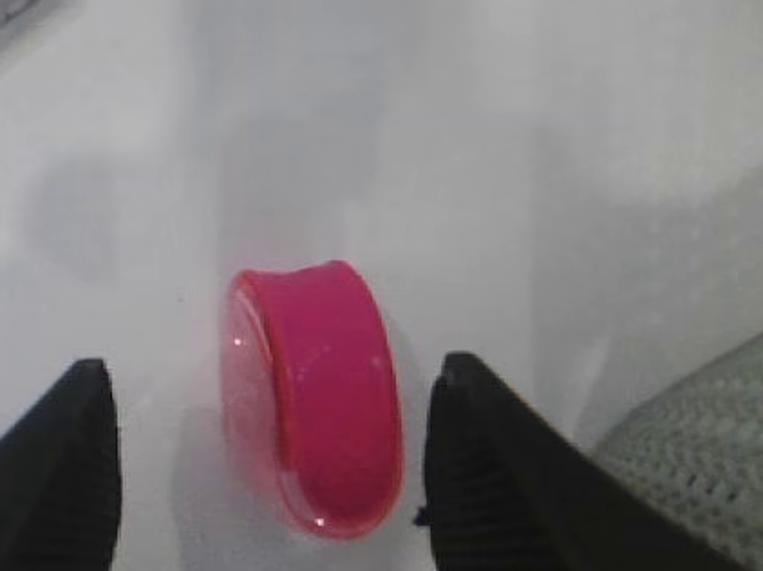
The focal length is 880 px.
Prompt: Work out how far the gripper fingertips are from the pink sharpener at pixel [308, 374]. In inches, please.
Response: about 0.2 inches

